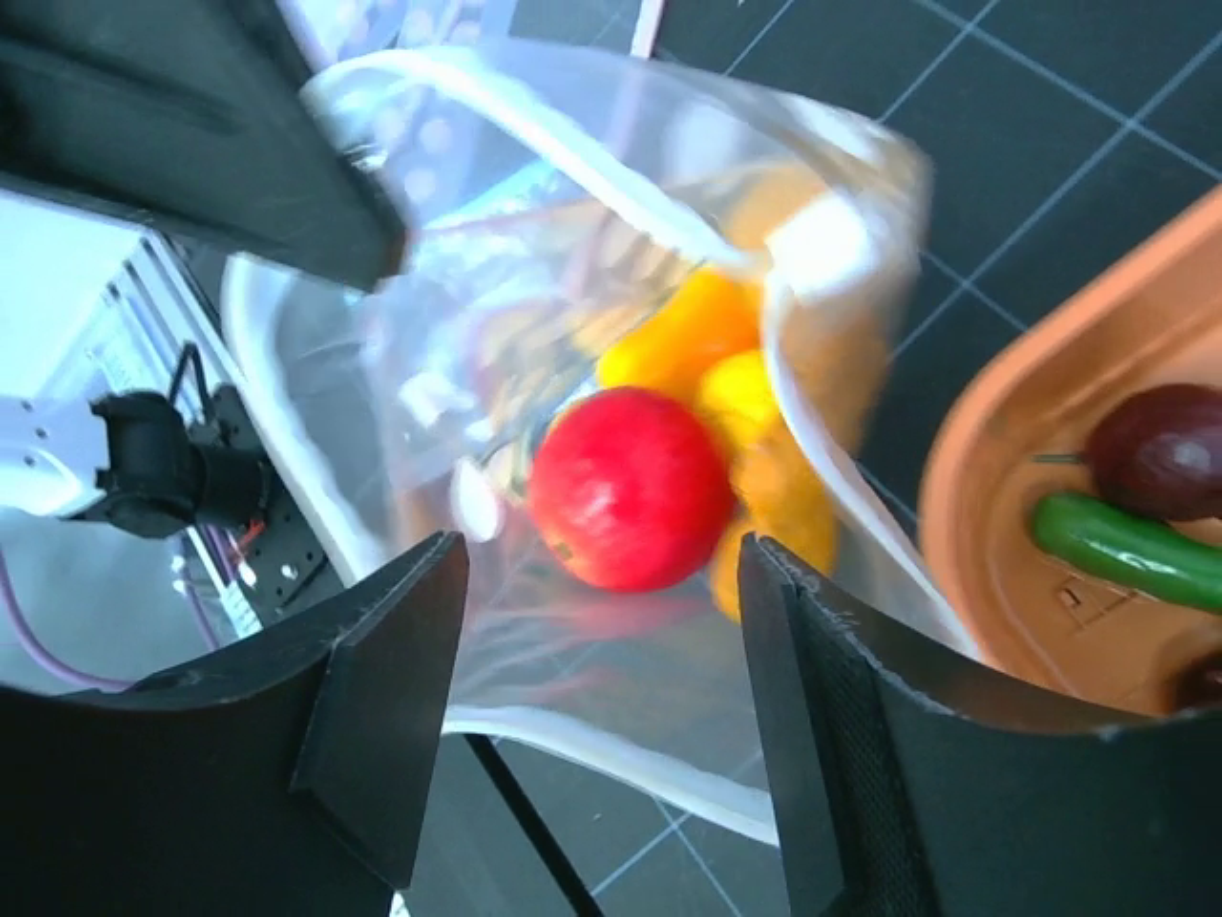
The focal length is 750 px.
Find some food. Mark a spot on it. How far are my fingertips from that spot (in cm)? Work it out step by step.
Where the fingertips would meet: pixel (600, 548), depth ≈ 14.9 cm
Food: pixel (1135, 553), depth ≈ 30.4 cm
Forward = object depth - fingertip depth = 30.4 - 14.9 = 15.5 cm
Right of the fingertips ≈ 21.7 cm
Down from the fingertips ≈ 2.1 cm
Total distance = √(forward² + right² + down²) = √(15.5² + 21.7² + 2.1²) = 26.7 cm
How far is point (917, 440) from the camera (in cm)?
39.3
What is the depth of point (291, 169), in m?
0.14
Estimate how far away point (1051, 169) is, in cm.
38.2
